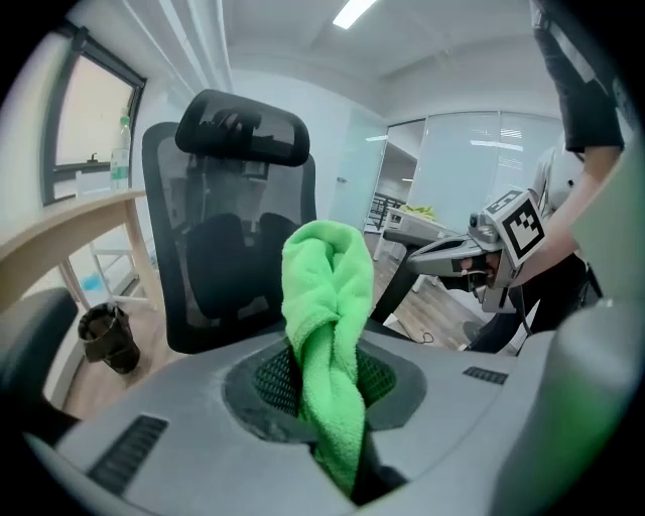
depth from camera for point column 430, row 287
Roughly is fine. about 158 cm
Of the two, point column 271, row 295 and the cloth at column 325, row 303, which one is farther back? point column 271, row 295
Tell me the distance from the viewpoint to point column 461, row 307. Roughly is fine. about 126 cm
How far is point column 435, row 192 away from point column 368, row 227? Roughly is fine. about 180 cm
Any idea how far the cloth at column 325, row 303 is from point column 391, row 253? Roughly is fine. about 257 cm
